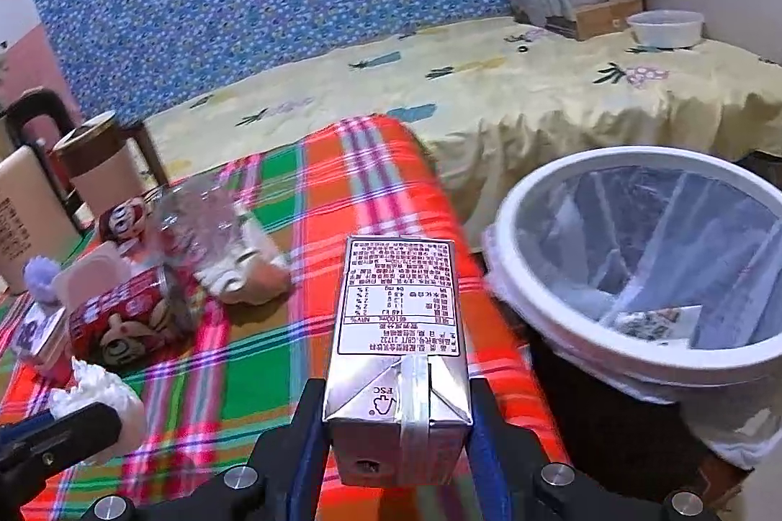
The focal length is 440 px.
The estimate for the length of the small silver drink carton seen at <397, 398> is 3.0in.
The camera is separated from the small silver drink carton seen at <397, 398> by 4.0in.
Seen from the camera, the red cartoon can seen at <124, 323> lies at a depth of 9.6in.
Measured across, the small silver drink carton seen at <397, 398> comes to 1.4in.
The direct distance between the small silver drink carton seen at <397, 398> and the red cartoon can seen at <124, 323> works out to 8.6in.
